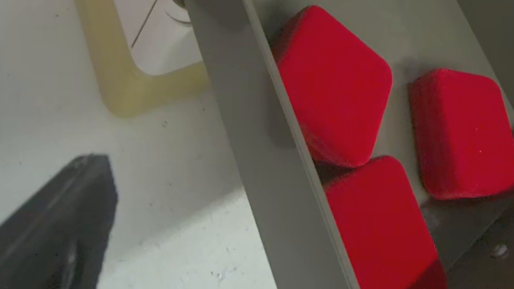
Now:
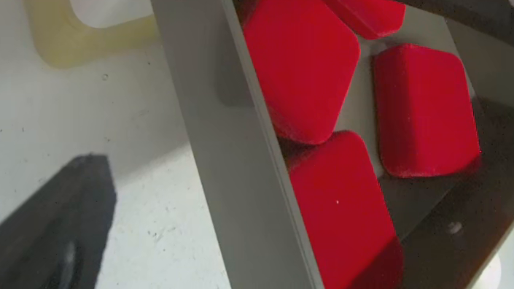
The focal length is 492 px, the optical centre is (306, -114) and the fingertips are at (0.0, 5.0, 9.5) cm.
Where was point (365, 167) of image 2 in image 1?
[406, 190]
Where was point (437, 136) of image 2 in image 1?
[477, 158]
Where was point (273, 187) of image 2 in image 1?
[312, 205]
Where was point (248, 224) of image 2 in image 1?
[292, 240]
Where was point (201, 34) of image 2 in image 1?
[249, 76]
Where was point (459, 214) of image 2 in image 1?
[505, 237]
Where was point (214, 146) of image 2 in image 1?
[259, 174]
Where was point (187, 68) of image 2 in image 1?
[236, 109]
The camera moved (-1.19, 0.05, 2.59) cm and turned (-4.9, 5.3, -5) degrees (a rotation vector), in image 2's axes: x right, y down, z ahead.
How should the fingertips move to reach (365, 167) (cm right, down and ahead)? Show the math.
Same point in image 1: (406, 190)
Lens distortion: small
With the camera's turn undone = (406, 190) rotated by (4.9, -5.3, 5) degrees = (332, 137)
Shift in x = 332 - 365 = -33 px
Pixels from centre = 332 - 306 = 26 px
Depth = (focal length * move right - pixels from centre * move ahead) / shift = (492 * (-1.19) - 26 * 2.59) / (-33) = (-585.48 - 67.34) / (-33) = -652.82 / (-33) = 19.8 cm
Right of the camera ~ 2.3 cm
Down from the camera ~ 10.6 cm
Offset = (right, down, depth) - fingertips = (2.3, 10.6, 19.8) - (0.0, 5.0, 9.5) = (2.3, 5.6, 10.3) cm
Between the fingers? no
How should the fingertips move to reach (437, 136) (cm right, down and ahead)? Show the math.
Same point in image 1: (477, 158)
Lens distortion: small
With the camera's turn undone = (477, 158) rotated by (4.9, -5.3, 5) degrees = (401, 110)
Shift in x = 401 - 437 = -36 px
Pixels from centre = 401 - 306 = 95 px
Depth = (focal length * move right - pixels from centre * move ahead) / shift = (492 * (-1.19) - 95 * 2.59) / (-36) = (-585.48 - 246.05) / (-36) = -831.53 / (-36) = 23.1 cm
Right of the camera ~ 6.1 cm
Down from the camera ~ 11.0 cm
Offset = (right, down, depth) - fingertips = (6.1, 11.0, 23.1) - (0.0, 5.0, 9.5) = (6.1, 6.0, 13.6) cm
Between the fingers? no
